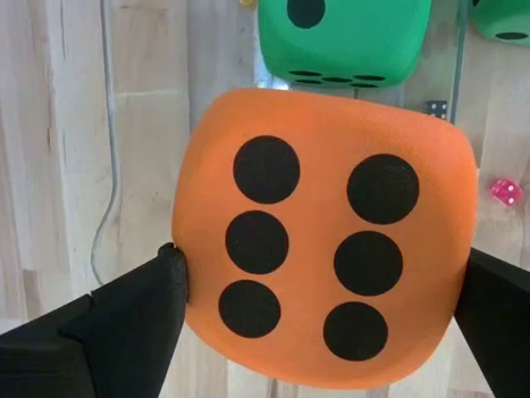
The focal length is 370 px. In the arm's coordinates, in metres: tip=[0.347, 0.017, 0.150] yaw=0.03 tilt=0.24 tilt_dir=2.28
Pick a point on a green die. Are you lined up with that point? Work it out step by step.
Green die: at (336, 43)
Where the gripper would land: (324, 268)
Offset right in the picture ≈ -0.001 m
Offset up in the picture ≈ 0.080 m
Picture right, in the arm's axes = (cos(yaw), sin(yaw)) = (cos(0.03), sin(0.03)) = (1.000, 0.030)
Picture up, in the arm's axes = (-sin(yaw), cos(yaw)) = (-0.030, 1.000)
Move = offset right * picture right + offset up * picture up = -0.001 * (1.000, 0.030) + 0.080 * (-0.030, 1.000) = (-0.003, 0.080) m
Goal = tip + move = (0.347, 0.017) + (-0.003, 0.080) = (0.344, 0.097) m
Length of the move = sqrt((-0.003)^2 + 0.080^2) = 0.080 m
Lined up (within 0.02 m)? 0.080 >= 0.02, so no
